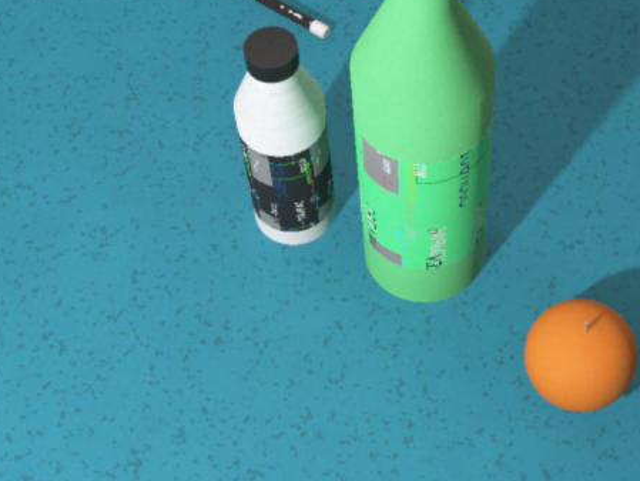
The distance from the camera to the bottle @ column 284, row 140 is 0.77 m.
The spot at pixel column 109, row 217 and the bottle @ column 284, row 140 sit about 0.17 m from each other.
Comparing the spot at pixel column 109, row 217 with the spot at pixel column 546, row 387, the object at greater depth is the spot at pixel column 109, row 217.
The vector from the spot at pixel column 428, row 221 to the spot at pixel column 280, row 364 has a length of 0.14 m.
